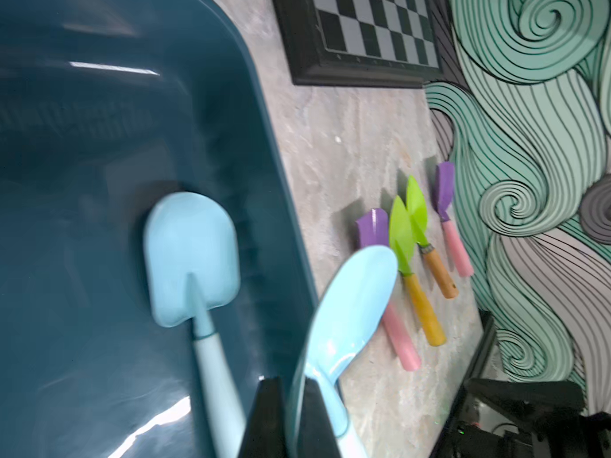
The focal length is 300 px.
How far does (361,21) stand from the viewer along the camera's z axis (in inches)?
14.23

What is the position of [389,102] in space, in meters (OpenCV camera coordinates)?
(0.131, -0.186, 0.475)

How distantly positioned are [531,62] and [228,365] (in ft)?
2.150

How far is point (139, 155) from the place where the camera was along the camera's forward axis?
20.0cm

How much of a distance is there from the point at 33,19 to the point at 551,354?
92.6cm

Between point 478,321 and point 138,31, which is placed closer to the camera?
point 138,31

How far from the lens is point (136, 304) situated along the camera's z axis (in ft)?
0.627

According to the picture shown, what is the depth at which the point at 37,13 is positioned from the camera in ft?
0.482

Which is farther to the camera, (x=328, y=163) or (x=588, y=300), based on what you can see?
(x=588, y=300)

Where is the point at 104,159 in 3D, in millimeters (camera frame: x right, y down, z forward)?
(-131, -43, 184)

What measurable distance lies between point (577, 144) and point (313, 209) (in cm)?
51.8

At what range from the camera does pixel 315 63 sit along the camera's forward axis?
304 mm

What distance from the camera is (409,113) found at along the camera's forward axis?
0.523 metres

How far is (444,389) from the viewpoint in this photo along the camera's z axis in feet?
1.675

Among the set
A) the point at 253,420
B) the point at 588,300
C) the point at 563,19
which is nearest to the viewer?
the point at 253,420

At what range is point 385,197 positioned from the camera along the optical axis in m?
0.437

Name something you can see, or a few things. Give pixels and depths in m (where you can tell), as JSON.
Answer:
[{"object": "storage box", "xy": [3, 229], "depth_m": 0.149}, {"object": "chessboard", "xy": [367, 9], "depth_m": 0.375}, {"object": "light blue shovel", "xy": [349, 307]}]

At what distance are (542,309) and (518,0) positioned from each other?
0.553m
